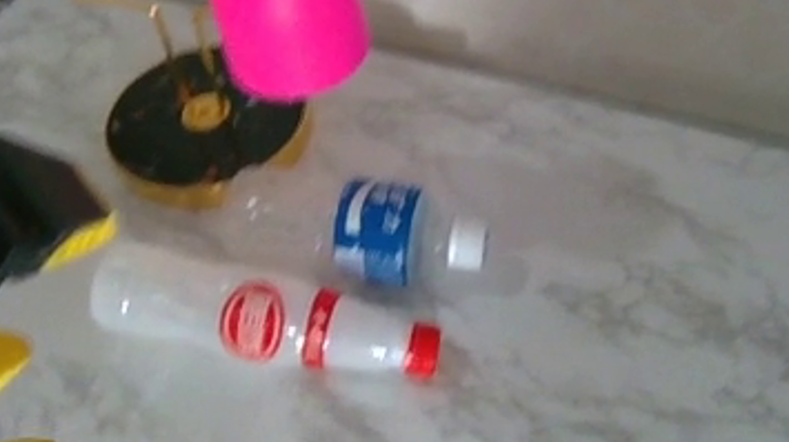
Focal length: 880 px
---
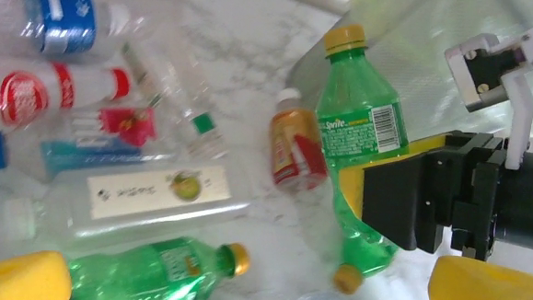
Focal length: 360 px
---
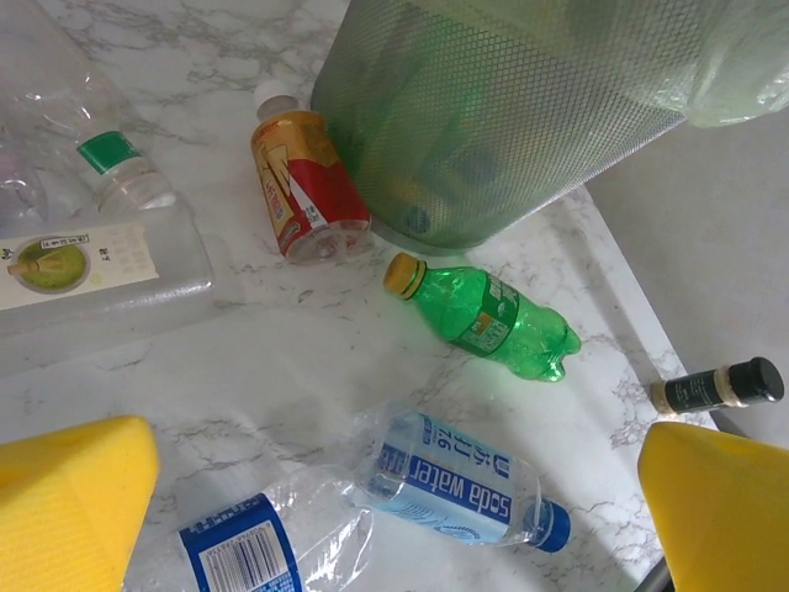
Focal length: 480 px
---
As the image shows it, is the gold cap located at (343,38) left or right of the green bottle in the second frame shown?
right
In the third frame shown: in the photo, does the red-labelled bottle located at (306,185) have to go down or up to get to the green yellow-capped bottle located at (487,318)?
down
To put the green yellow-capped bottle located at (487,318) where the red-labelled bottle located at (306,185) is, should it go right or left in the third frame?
left
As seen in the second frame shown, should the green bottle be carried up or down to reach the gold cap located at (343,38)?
up
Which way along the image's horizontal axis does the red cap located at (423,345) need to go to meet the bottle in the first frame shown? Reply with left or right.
left
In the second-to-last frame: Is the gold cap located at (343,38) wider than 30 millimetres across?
no
